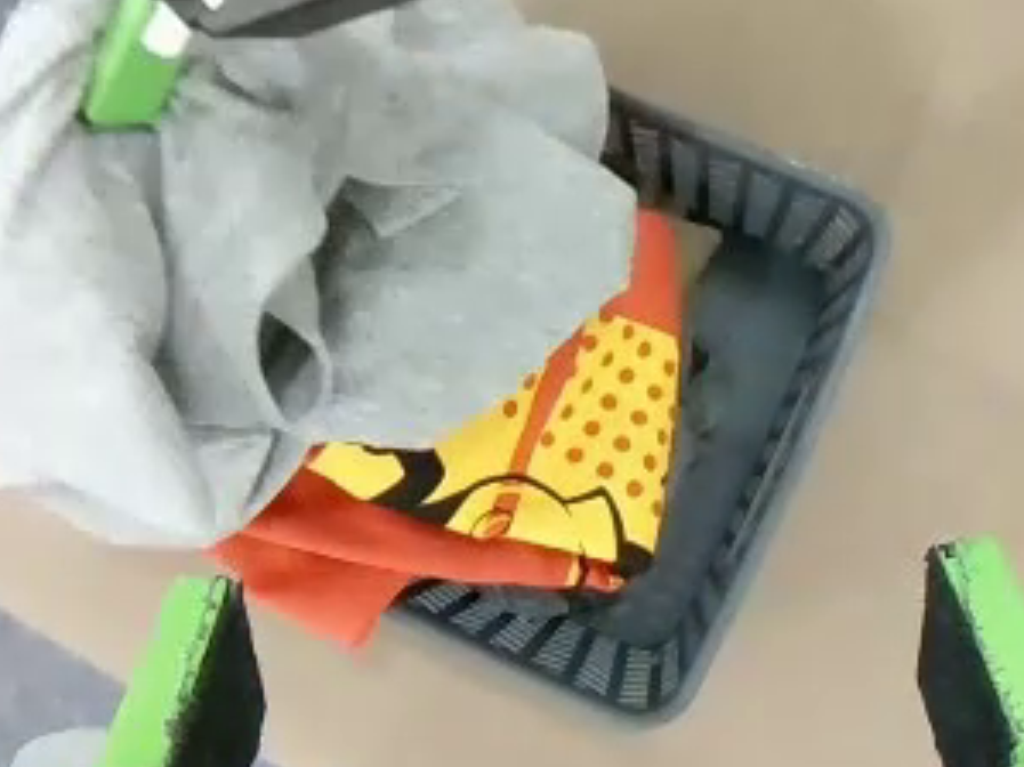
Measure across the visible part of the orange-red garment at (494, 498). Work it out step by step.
Real span ≈ 17.0 cm
Edges: (313, 630), (680, 365)
Span in pixels = √((680 − 313)² + (630 − 365)²) = 453 px
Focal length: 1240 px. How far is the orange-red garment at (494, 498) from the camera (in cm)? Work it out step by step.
Distance = focal length × real span ÷ span in pixels = 1240 × 17.0 ÷ 453 = 46.5 cm
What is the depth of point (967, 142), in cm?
58.3
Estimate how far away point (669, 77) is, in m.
0.607
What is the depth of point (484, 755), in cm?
55.3
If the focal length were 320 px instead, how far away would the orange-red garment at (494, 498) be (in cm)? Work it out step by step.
Distance = focal length × real span ÷ span in pixels = 320 × 17.0 ÷ 453 = 12.0 cm
